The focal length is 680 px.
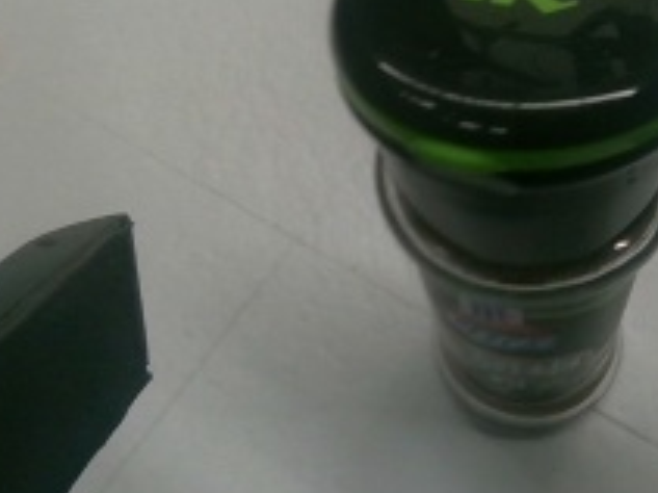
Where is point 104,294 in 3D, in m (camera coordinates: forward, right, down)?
(0.084, -0.026, 0.005)

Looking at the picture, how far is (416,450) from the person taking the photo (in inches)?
6.16

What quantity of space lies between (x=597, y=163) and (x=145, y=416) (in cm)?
14.5

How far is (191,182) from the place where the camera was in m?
0.207

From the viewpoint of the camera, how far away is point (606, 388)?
148 millimetres

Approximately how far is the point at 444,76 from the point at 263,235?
134 millimetres

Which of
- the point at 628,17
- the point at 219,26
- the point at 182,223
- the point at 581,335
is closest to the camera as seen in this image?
the point at 628,17

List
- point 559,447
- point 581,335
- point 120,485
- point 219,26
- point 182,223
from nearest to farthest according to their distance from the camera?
point 581,335
point 559,447
point 120,485
point 182,223
point 219,26

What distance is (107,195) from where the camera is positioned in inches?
8.38

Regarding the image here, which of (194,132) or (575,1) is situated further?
(194,132)

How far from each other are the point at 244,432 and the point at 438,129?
0.406 feet

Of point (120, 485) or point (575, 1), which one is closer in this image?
point (575, 1)

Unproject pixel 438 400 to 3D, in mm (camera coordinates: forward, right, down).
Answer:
(160, 26, 36)

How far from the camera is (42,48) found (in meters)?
0.252

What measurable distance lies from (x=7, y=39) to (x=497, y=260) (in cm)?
23.5

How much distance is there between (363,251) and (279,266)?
2.3cm

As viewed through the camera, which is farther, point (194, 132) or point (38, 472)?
point (194, 132)

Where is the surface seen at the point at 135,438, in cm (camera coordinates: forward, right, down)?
(17.5, -4.6, 4.6)

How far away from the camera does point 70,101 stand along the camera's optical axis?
0.235 m

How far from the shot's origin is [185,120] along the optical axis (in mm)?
219

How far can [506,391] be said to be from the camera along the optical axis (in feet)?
0.429

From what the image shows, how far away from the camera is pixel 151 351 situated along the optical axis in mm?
185

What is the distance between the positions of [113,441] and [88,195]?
0.077 metres
